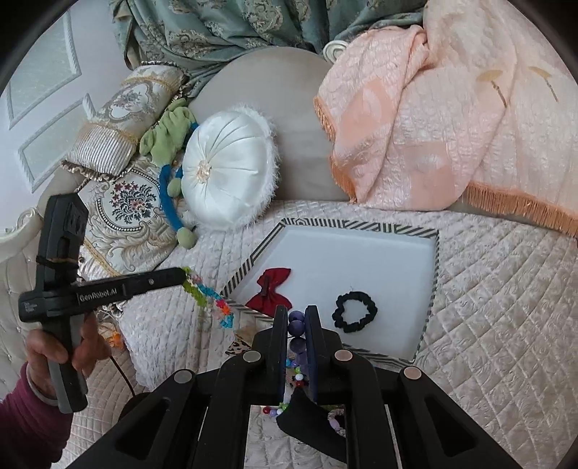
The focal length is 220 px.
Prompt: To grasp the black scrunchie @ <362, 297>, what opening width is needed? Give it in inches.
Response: 2.5 inches

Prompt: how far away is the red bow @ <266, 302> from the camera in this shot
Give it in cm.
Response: 35.7 centimeters

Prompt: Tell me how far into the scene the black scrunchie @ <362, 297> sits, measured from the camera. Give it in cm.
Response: 30.8 centimeters

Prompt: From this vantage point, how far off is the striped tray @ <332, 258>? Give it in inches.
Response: 15.8 inches

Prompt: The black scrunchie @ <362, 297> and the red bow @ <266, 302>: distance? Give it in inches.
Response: 6.0 inches

